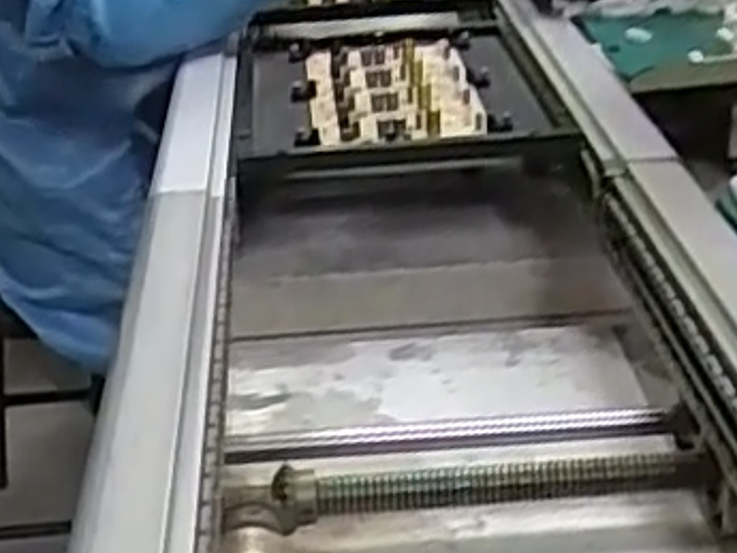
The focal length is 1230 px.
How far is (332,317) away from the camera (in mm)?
915

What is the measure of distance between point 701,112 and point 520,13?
0.189m

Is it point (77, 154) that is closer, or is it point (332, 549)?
point (332, 549)

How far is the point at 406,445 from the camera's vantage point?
2.148 ft

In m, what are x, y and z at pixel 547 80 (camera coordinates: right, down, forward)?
(0.136, -0.149, 0.934)

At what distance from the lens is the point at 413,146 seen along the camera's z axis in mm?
829

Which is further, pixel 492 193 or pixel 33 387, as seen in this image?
pixel 33 387

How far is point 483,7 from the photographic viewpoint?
1185 millimetres

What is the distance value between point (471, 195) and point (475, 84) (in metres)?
0.117

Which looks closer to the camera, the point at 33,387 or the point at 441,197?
the point at 441,197

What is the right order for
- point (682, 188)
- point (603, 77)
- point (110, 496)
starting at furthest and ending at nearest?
point (603, 77), point (682, 188), point (110, 496)

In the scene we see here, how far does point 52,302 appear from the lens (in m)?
1.231

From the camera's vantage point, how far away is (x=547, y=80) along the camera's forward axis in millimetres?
934

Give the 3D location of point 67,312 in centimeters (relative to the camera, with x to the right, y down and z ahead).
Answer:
(-30.2, 3.6, 122.1)

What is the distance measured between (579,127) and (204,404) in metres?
0.394

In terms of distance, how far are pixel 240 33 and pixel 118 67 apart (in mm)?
114

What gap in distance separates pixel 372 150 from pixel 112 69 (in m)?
0.326

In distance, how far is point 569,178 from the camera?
1.029 meters

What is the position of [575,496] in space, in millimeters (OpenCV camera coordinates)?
(107, 114, 637)

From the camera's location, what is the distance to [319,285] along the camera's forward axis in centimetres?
91.0

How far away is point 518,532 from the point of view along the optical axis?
635 millimetres

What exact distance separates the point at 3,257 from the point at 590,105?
2.265 ft

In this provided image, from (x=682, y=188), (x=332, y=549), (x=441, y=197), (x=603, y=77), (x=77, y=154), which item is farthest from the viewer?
(x=77, y=154)
